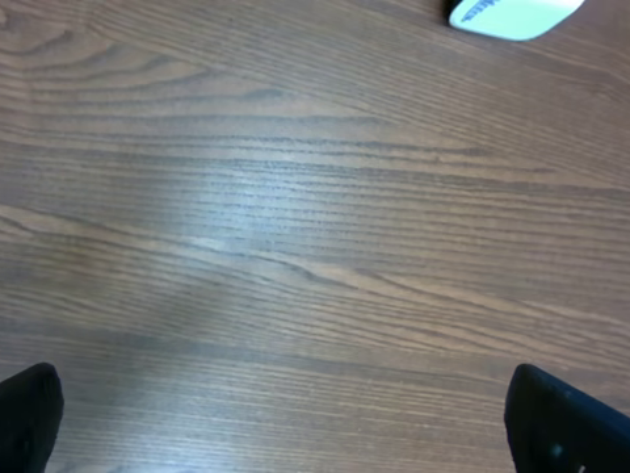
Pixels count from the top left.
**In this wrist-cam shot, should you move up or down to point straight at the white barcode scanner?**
up

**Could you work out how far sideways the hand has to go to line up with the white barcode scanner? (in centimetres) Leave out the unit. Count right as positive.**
+18.6

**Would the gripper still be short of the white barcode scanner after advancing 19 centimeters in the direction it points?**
yes

